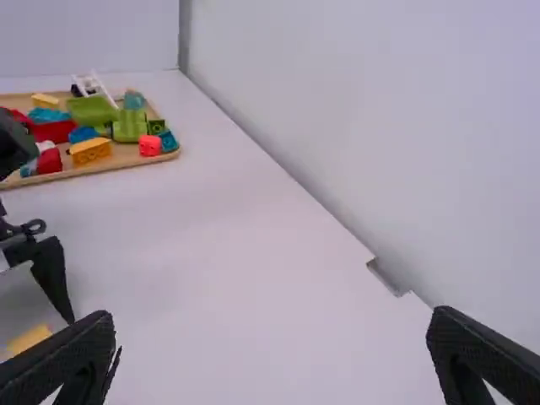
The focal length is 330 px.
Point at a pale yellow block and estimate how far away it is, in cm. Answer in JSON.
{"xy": [42, 100], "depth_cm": 57.6}
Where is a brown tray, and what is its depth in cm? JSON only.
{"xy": [126, 156], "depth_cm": 55.5}
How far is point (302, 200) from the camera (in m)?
0.57
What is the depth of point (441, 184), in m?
0.42
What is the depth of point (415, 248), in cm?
47.3
